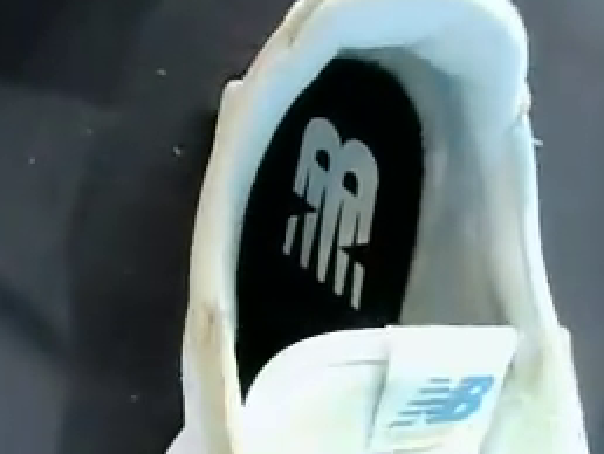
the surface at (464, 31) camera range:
8.8 centimetres.
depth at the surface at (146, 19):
19.2 centimetres.
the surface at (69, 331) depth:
18.6 centimetres.
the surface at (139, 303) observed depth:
18.9 centimetres.
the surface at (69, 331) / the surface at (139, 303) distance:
3.4 centimetres.
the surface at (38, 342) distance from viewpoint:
18.4 centimetres.
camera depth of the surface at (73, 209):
18.7 centimetres.
